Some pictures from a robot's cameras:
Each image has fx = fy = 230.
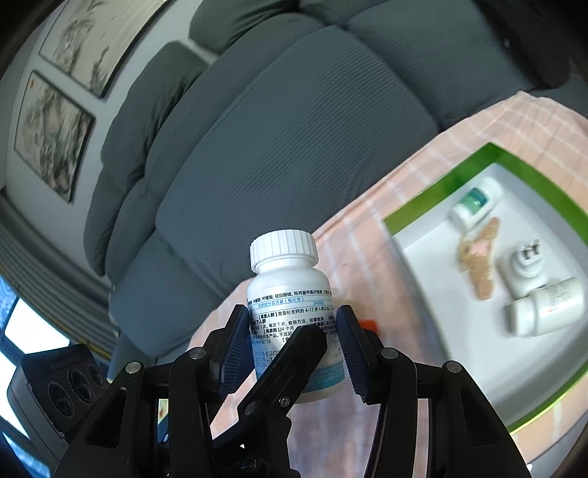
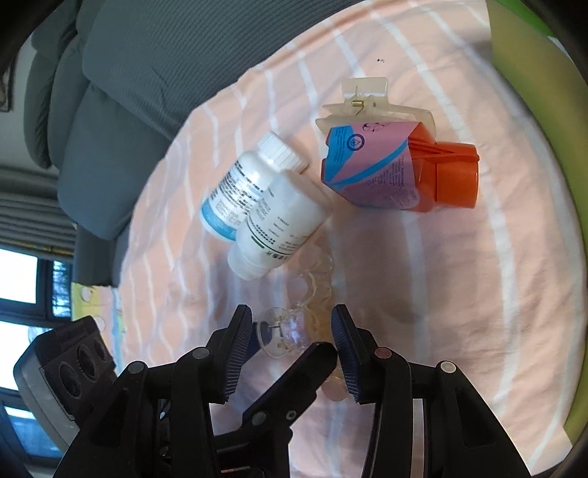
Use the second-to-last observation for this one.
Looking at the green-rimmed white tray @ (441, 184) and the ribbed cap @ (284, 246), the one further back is the green-rimmed white tray.
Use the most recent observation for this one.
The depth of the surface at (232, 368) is 0.078m.
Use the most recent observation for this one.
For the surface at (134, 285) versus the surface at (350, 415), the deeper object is the surface at (134, 285).
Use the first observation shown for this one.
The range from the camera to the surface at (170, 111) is 0.515m.
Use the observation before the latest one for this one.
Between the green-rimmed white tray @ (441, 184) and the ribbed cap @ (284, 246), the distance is 0.231m.
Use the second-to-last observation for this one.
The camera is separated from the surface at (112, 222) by 0.726m.
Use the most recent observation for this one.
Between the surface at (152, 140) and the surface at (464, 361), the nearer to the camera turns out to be the surface at (464, 361).
